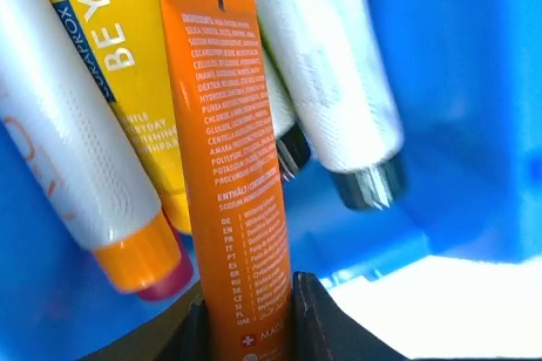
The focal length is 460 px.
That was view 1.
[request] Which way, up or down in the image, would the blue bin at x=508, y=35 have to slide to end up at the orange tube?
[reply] down
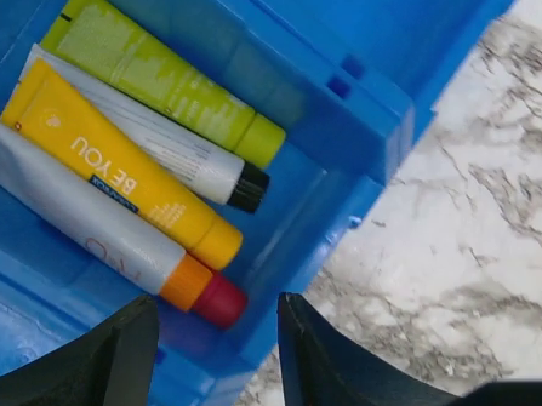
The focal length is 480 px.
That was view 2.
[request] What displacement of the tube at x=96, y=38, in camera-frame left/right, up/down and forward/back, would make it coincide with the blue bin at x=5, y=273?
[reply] 1.1 cm left; 13.2 cm down; 8.5 cm back
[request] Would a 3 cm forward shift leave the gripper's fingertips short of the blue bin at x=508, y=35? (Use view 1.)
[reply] nope
